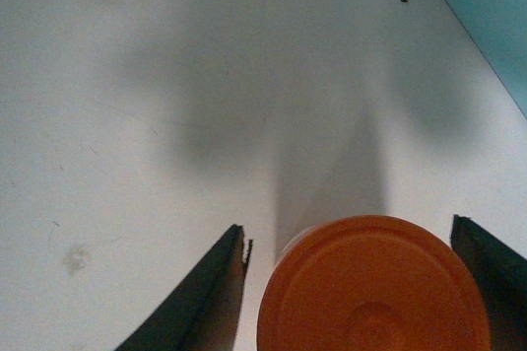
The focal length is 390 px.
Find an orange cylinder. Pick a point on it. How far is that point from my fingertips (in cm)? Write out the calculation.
Where the fingertips would meet: pixel (330, 229), depth ≈ 10.0 cm
Orange cylinder: pixel (373, 299), depth ≈ 7.7 cm
Ahead = object depth - fingertip depth = 7.7 - 10.0 = -2.3 cm
Right of the fingertips ≈ 0.7 cm
Down from the fingertips ≈ 0.9 cm
Total distance = sqrt(ahead^2 + right^2 + down^2) = sqrt((-2.3)^2 + 0.7^2 + 0.9^2) = 2.6 cm
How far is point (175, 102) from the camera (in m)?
0.162
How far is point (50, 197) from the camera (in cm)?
15.2
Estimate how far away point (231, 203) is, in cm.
15.4
